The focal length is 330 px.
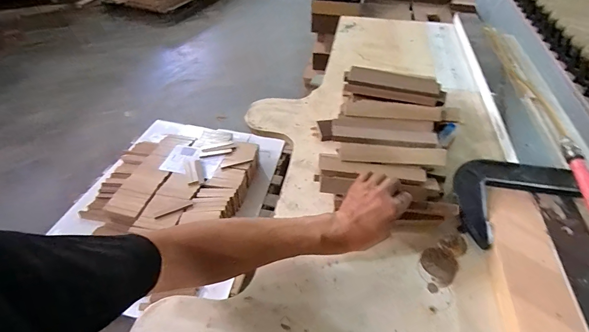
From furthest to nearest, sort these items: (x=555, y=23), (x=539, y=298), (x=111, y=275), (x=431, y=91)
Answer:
(x=555, y=23) > (x=431, y=91) > (x=539, y=298) > (x=111, y=275)

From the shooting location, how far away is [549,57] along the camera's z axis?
1627mm

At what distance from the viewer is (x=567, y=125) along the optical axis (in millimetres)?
836

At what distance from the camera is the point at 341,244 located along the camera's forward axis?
0.458 metres

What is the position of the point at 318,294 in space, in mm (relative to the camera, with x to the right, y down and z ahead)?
(34, 183, 479)

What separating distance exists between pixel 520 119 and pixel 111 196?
6.022 feet

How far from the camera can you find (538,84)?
97.9cm

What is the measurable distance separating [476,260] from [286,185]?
340mm

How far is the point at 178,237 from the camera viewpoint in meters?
0.407

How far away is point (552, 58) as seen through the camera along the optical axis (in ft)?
5.341

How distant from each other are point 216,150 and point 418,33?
4.060 ft

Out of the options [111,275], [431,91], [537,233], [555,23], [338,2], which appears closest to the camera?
[111,275]

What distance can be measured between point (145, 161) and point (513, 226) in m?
1.846

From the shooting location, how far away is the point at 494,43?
1036 millimetres

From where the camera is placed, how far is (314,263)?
517mm

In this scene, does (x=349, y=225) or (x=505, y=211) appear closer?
(x=349, y=225)

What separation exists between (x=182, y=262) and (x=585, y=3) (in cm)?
231.3

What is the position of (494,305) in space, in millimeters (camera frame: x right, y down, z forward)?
(274, 191, 457)

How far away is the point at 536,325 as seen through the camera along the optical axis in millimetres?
426

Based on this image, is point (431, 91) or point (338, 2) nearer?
point (431, 91)

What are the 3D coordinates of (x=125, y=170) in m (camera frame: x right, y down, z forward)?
(-0.980, 0.027, 1.935)

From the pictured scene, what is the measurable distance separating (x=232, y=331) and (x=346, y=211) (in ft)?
0.736

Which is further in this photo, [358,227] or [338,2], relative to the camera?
[338,2]
